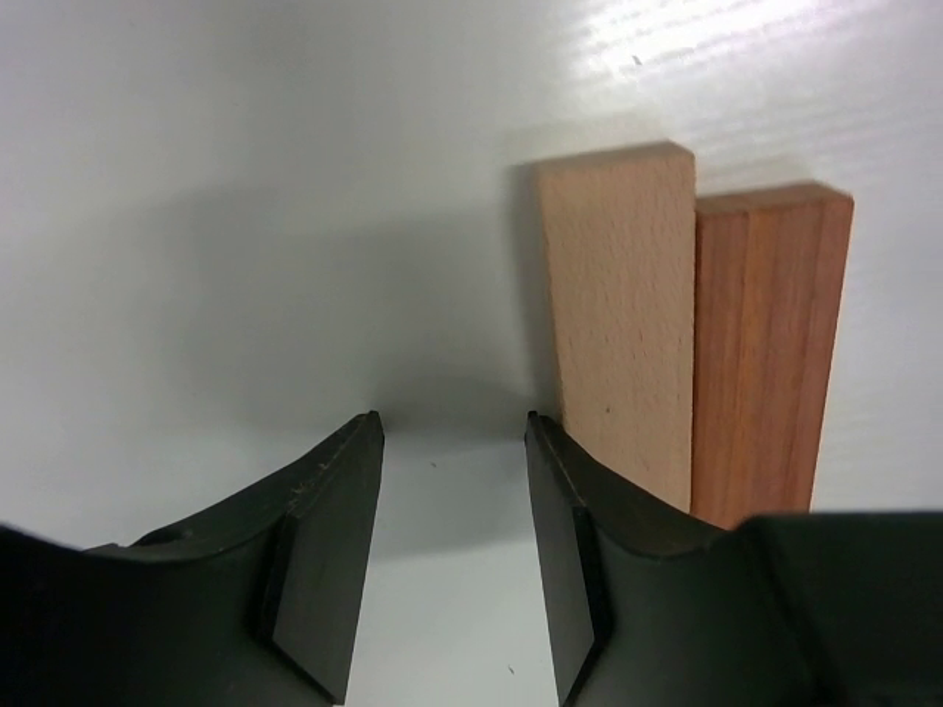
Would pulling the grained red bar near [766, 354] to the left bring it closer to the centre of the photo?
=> yes
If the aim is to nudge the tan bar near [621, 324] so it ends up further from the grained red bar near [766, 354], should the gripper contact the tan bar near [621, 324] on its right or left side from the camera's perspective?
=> right
